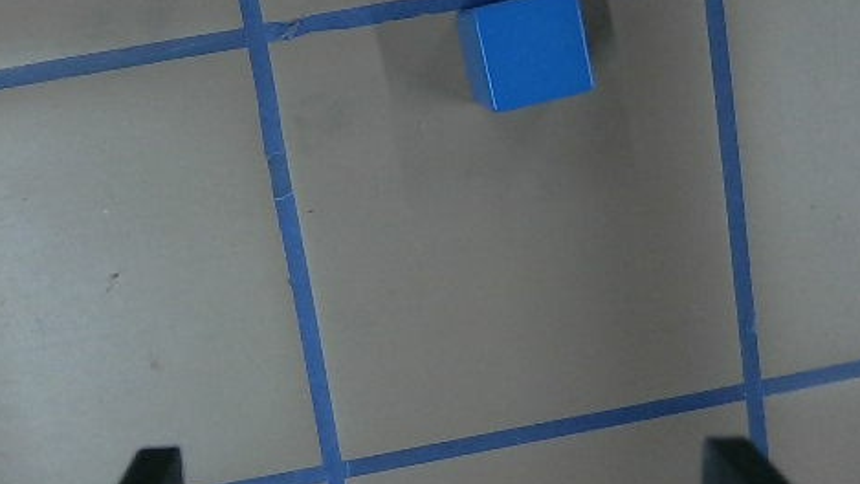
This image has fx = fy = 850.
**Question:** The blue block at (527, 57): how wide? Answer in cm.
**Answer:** 5.8

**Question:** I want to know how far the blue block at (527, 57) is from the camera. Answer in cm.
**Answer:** 39.4

